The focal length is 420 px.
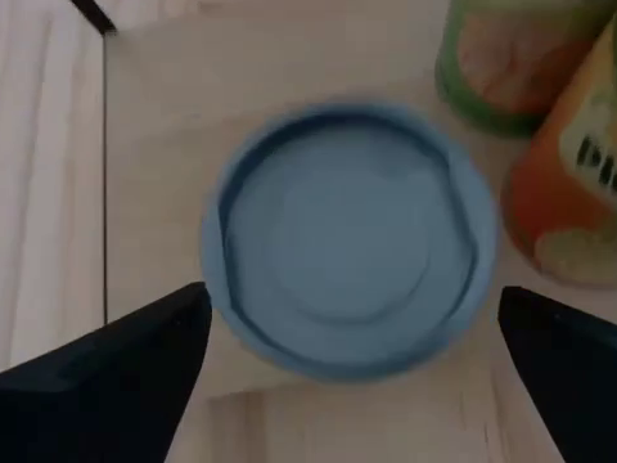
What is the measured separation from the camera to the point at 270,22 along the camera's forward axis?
8.32 inches

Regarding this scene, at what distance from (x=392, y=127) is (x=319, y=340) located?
53 millimetres

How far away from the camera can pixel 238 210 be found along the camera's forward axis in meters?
0.103

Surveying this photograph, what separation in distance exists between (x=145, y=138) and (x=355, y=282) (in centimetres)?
15.0

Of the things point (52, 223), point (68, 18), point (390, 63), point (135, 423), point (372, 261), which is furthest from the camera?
point (68, 18)

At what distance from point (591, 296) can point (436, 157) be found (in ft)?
0.325

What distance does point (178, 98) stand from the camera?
0.206 metres

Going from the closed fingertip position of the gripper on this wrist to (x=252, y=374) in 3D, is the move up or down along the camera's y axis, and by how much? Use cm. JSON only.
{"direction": "down", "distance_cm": 3.5}

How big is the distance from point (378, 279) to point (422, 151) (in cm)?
3.2

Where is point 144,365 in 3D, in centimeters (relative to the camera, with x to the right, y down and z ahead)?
(-2.8, 2.3, 7.2)

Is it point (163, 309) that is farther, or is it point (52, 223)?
point (52, 223)

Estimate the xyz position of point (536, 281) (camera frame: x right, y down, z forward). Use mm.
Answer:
(87, 19, 153)

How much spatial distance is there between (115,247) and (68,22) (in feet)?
0.665

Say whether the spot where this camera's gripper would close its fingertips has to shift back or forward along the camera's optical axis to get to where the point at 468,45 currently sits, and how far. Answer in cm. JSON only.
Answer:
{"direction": "forward", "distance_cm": 3.5}

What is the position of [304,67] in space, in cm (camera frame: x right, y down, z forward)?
(-0.2, -7.8, 20.0)

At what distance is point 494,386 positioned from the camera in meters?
0.181

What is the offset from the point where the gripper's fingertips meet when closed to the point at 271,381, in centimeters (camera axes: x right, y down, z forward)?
(-2.9, 3.7, 4.9)

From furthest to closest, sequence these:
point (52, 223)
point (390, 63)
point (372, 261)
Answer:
point (52, 223)
point (390, 63)
point (372, 261)

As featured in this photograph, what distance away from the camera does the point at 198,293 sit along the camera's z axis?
9.7 cm

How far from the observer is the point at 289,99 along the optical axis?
196 mm

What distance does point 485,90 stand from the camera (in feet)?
0.505

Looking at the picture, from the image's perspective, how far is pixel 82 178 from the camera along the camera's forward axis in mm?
252

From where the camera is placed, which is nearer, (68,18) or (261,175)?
(261,175)

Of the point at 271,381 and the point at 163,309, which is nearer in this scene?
the point at 163,309

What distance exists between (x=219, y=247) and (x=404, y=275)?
4.3cm

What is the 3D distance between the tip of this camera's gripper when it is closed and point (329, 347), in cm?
2.3

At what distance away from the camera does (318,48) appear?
0.663ft
